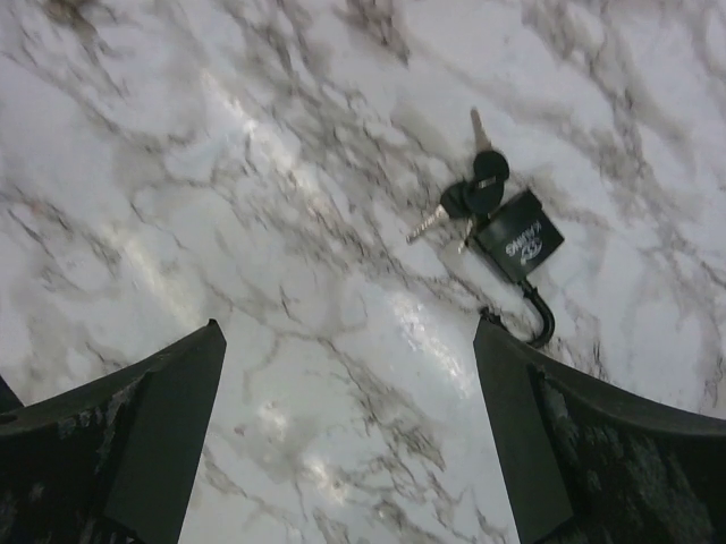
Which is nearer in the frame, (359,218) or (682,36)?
(359,218)

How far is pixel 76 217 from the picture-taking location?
1.057ft

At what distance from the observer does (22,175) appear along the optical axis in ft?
1.05

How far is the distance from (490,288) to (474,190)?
75mm

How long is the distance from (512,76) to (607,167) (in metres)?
0.10

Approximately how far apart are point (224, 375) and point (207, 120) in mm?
190

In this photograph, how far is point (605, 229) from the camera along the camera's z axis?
0.35 m

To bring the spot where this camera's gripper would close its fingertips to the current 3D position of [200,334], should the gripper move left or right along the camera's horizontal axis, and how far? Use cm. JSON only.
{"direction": "left", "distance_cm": 4.4}

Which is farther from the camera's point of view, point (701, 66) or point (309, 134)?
point (701, 66)

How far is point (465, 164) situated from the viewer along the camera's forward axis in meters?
0.34

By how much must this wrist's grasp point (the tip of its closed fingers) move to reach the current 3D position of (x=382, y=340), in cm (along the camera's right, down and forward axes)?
(1.9, 3.0, 18.5)

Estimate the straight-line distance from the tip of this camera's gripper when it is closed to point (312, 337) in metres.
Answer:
0.19

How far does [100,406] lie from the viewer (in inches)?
3.24

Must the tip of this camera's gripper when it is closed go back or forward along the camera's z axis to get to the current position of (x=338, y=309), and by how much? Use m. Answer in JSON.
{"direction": "forward", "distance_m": 0.183}

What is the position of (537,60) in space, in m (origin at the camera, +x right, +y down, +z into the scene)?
(0.135, -0.169, 0.348)

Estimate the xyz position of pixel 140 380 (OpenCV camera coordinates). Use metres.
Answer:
(-0.049, 0.023, 0.096)

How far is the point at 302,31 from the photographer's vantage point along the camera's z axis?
0.34 metres

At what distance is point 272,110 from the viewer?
334mm

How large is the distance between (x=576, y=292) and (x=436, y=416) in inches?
5.71

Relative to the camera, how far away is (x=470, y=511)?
334 mm

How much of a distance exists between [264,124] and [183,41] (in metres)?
0.09

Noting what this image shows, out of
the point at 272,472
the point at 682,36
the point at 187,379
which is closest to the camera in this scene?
the point at 187,379

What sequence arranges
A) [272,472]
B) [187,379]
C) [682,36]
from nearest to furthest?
[187,379] → [272,472] → [682,36]

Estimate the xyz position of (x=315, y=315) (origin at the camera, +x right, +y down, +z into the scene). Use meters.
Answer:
(-0.037, 0.031, 0.331)

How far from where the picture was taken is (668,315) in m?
0.35

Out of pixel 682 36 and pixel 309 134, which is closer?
pixel 309 134

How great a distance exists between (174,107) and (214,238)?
0.10m
